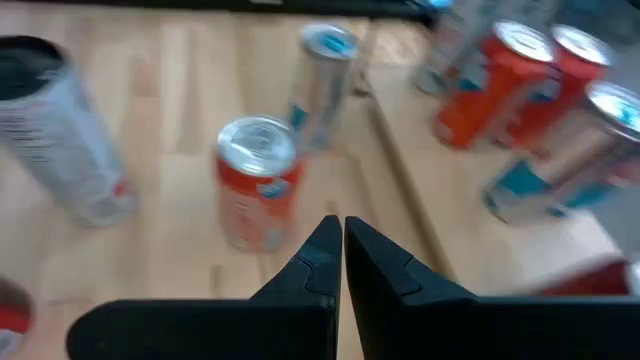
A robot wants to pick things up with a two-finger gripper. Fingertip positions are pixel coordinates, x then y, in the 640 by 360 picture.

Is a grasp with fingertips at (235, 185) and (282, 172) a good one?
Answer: No

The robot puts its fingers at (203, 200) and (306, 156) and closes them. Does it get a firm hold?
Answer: Yes

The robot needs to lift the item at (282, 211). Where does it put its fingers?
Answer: [[201, 171], [313, 176]]

